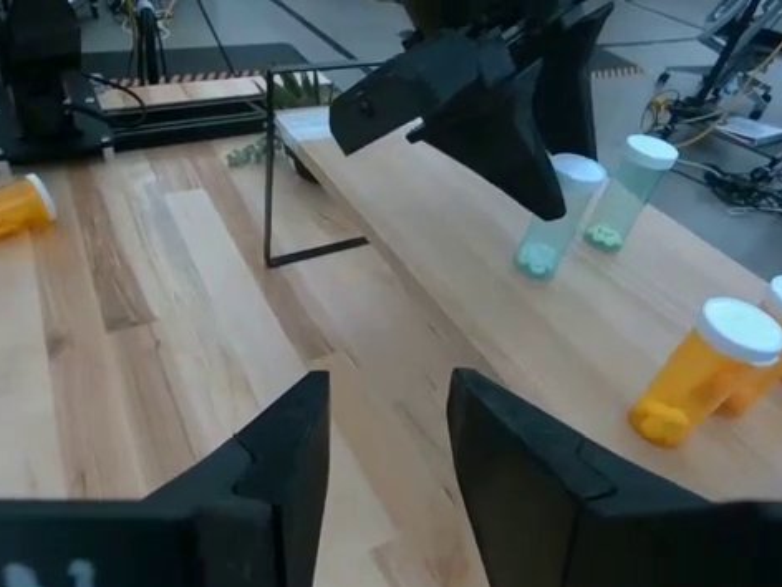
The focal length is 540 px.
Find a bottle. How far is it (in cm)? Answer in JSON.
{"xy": [733, 347], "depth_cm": 17.8}
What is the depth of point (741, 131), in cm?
276.6
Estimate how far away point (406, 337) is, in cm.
45.2
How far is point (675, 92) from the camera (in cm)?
320.6
